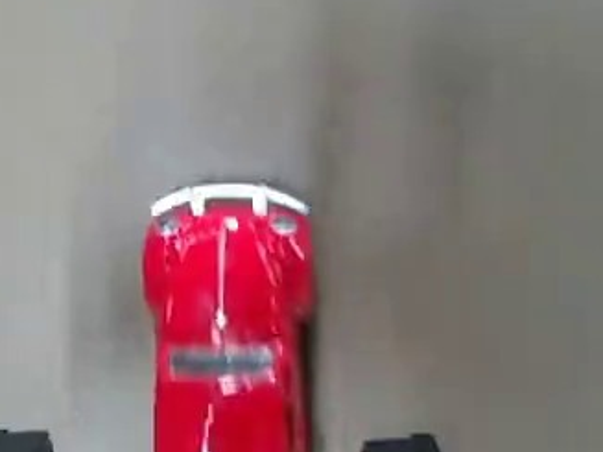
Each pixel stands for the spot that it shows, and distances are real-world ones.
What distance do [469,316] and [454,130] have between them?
53mm

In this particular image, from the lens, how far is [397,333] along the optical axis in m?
0.208

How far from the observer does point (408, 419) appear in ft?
0.689

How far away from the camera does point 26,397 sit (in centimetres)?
21.0

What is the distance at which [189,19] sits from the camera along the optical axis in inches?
7.85

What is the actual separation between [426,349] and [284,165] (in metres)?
0.067

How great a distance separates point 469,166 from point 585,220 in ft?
0.117

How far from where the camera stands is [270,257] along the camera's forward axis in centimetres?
18.6

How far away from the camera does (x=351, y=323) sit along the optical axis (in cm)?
20.7

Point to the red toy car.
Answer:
(229, 392)

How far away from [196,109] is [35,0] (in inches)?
2.19

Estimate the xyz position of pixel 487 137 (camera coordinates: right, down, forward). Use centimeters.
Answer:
(5.2, -2.5, 20.2)

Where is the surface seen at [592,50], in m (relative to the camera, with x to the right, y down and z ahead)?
(0.080, -0.048, 0.200)

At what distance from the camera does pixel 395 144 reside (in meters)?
0.202

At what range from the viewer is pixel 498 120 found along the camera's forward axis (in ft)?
0.662
